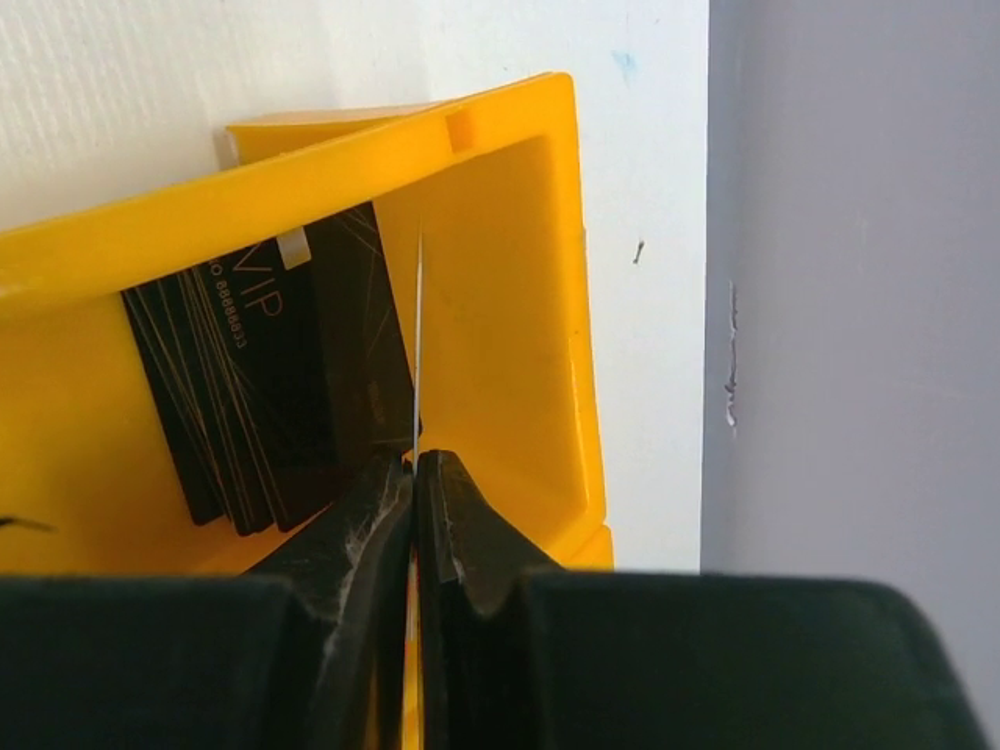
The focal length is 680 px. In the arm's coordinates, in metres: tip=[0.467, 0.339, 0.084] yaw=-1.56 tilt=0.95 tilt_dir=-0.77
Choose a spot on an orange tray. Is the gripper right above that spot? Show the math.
Orange tray: at (392, 149)
Where the gripper would land: (278, 401)
Error right in the image ~ -0.015 m, ignoring height (the point only appears right of the landing spot because of the viewpoint)
Error up in the image ~ 0.063 m
Image right, in the arm's axes = (cos(yaw), sin(yaw)) = (cos(-1.56), sin(-1.56)) = (0.011, -1.000)
Image up, in the arm's axes = (-sin(yaw), cos(yaw)) = (1.000, 0.011)
Move = error right * image right + error up * image up = -0.015 * (0.011, -1.000) + 0.063 * (1.000, 0.011) = (0.063, 0.016) m
Goal = tip + move = (0.467, 0.339) + (0.063, 0.016) = (0.530, 0.355) m
Distance to move = sqrt(0.063**2 + 0.016**2) = 0.065 m
Lined up (within 0.02 m)? 0.065 >= 0.02, so no
